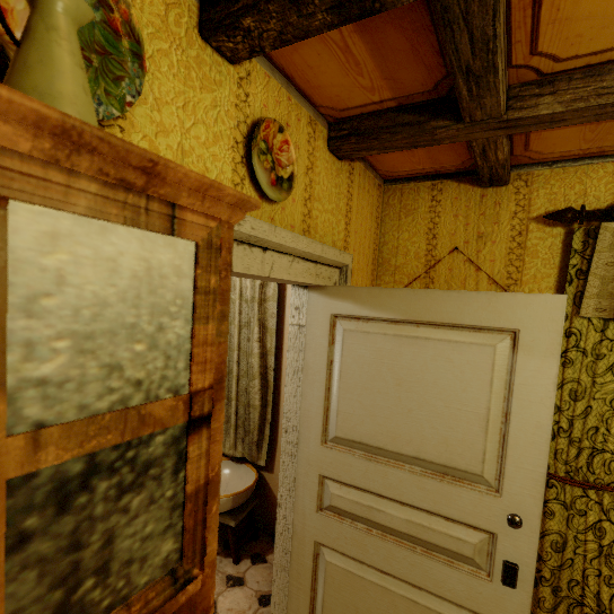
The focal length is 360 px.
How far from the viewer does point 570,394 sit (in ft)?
6.33

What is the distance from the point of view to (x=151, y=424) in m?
0.50

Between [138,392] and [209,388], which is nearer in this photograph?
[138,392]

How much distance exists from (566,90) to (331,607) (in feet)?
8.31

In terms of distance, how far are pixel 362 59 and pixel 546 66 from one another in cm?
65

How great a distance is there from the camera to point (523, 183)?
86.4 inches

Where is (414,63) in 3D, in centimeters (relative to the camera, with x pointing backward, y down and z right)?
(-137, -88, 39)

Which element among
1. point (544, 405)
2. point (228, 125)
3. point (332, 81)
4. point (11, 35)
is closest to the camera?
point (11, 35)

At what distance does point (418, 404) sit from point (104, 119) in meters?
1.51

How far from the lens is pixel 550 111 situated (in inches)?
55.2

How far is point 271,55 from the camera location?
4.54 feet

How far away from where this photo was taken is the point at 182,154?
3.57 feet

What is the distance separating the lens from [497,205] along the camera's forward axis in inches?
88.8

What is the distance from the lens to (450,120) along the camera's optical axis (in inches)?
61.8

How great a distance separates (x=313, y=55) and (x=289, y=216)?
576 millimetres

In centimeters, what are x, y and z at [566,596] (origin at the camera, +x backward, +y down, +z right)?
(-194, 162, 144)

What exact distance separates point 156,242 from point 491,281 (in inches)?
87.2

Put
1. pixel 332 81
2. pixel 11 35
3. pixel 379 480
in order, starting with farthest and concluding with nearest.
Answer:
pixel 379 480
pixel 332 81
pixel 11 35

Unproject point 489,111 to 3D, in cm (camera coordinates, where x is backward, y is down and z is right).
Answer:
(-144, -75, 70)

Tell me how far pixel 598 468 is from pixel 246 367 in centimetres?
243

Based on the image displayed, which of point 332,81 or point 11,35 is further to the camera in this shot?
point 332,81

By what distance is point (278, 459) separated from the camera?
3012 mm

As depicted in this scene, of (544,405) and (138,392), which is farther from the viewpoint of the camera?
(544,405)
